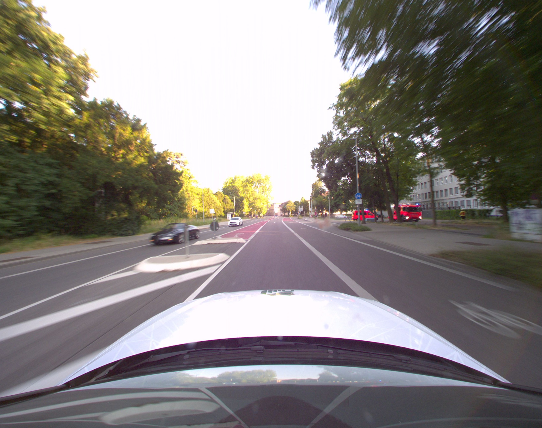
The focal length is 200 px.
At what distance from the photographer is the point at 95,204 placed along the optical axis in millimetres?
18877

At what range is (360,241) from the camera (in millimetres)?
11429

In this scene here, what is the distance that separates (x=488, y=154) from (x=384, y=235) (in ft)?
31.9

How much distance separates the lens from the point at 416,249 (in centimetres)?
853

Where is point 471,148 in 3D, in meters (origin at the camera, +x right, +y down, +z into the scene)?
(5.66, -1.83, 5.86)

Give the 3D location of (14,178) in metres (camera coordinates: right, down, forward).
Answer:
(-15.64, -2.01, 12.16)

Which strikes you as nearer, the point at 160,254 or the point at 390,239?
the point at 160,254

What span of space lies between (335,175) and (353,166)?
8.82 feet

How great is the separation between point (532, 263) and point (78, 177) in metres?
21.3

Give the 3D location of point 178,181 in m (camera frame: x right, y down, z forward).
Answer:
(-9.91, -3.19, 20.77)

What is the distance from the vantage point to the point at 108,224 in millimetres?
17122

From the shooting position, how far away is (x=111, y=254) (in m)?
9.96

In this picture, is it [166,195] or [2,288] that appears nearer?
[2,288]

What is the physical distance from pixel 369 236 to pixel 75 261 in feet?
52.6

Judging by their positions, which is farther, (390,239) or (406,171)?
(406,171)

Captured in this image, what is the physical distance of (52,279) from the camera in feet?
18.8

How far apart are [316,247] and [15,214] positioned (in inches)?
637

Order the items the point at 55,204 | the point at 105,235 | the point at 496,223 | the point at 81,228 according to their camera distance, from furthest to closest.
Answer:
1. the point at 81,228
2. the point at 105,235
3. the point at 55,204
4. the point at 496,223

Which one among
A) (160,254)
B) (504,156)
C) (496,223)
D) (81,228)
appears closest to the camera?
(504,156)

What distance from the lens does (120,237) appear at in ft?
56.9

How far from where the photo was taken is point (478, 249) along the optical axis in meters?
5.60

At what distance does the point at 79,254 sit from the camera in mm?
10499

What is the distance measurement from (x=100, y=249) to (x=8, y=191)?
5.19 meters
